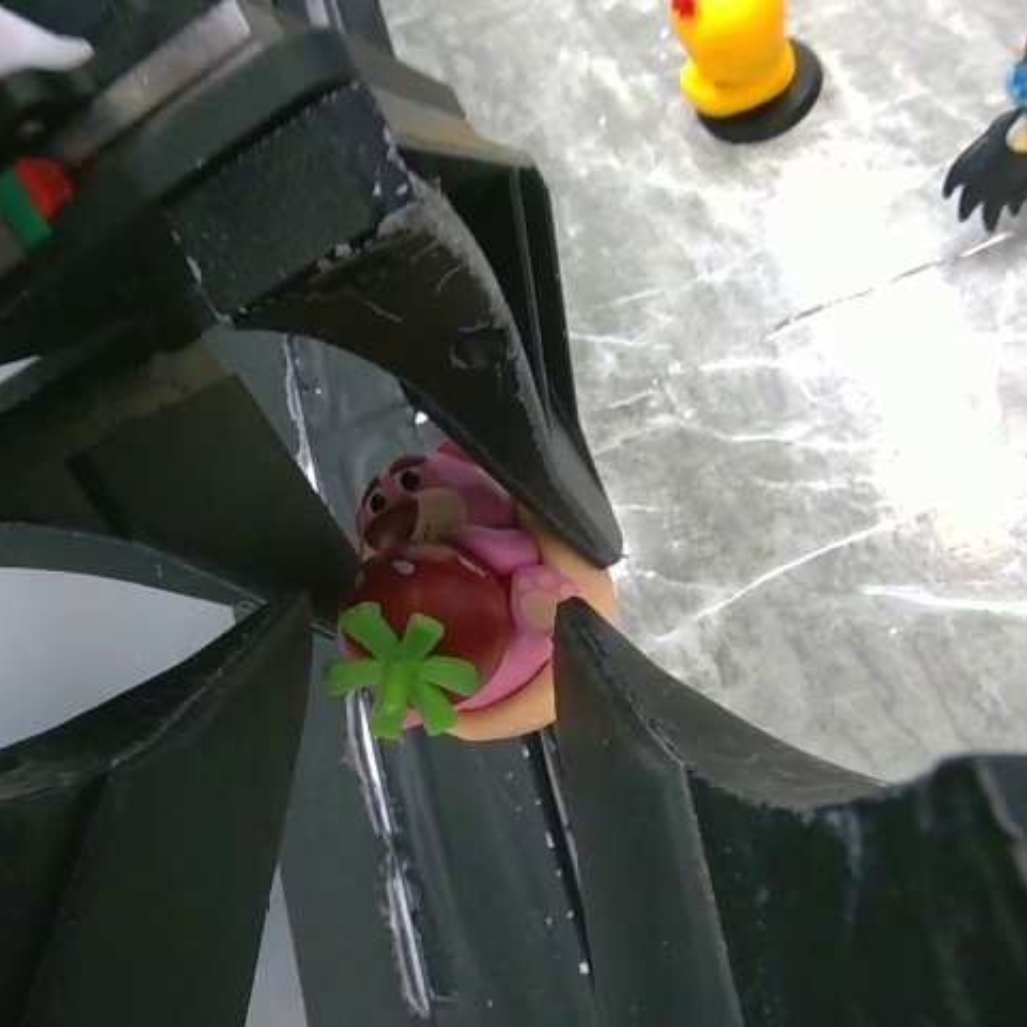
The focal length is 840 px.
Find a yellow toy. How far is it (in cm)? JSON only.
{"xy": [752, 80], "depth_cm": 30.6}
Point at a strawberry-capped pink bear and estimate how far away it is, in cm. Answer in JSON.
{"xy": [433, 497], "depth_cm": 16.6}
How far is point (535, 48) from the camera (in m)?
0.383
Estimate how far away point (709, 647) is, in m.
0.289
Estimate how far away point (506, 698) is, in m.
0.162
